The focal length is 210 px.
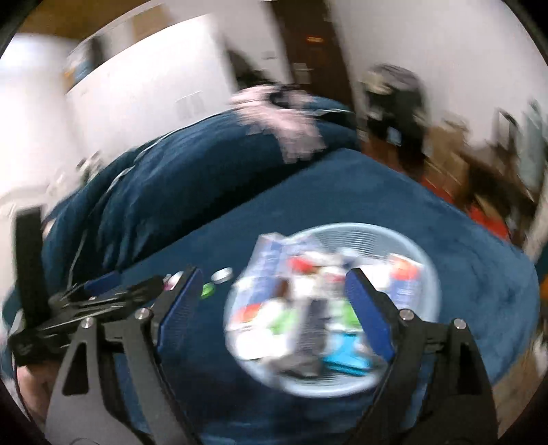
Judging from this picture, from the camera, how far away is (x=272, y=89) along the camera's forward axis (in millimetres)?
821

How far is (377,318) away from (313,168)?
2.316 ft

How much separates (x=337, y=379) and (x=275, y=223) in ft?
1.344

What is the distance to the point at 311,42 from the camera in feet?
5.638

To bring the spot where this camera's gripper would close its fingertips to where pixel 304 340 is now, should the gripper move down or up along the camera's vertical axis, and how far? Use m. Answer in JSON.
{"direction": "down", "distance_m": 0.072}

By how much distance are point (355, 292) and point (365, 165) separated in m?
0.645

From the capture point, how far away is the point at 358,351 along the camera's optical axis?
0.494 ft

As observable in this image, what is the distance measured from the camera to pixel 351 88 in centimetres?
207.4

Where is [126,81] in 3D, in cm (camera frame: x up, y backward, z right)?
(118.0, -120.8, -124.0)

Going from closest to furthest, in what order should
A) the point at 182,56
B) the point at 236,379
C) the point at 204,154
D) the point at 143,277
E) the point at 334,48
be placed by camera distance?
the point at 236,379, the point at 143,277, the point at 204,154, the point at 182,56, the point at 334,48

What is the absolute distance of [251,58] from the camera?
170.9 centimetres

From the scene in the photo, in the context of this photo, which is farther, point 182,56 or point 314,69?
point 314,69

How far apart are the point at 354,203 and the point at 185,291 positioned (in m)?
0.481

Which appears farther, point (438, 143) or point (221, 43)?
point (221, 43)

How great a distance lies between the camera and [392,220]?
0.390m

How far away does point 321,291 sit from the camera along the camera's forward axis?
0.190m

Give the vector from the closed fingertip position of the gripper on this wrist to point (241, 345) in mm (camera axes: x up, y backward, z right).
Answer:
(-95, -59, -30)

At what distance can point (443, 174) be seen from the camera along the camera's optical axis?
103.8 centimetres

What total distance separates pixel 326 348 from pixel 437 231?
31.7cm

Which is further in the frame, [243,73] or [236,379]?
[243,73]

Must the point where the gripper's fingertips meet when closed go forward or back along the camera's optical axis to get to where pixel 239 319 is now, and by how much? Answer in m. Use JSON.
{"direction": "forward", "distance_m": 0.071}

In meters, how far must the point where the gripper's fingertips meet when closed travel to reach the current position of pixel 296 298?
0.083

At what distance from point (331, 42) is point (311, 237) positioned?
2.588 metres

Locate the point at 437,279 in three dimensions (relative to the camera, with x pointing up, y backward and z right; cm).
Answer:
(-9.4, -23.8, 25.8)

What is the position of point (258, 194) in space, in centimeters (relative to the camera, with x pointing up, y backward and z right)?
(7.9, -69.8, -4.1)

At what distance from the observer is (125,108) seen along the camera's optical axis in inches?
52.00

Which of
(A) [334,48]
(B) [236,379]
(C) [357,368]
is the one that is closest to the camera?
(C) [357,368]
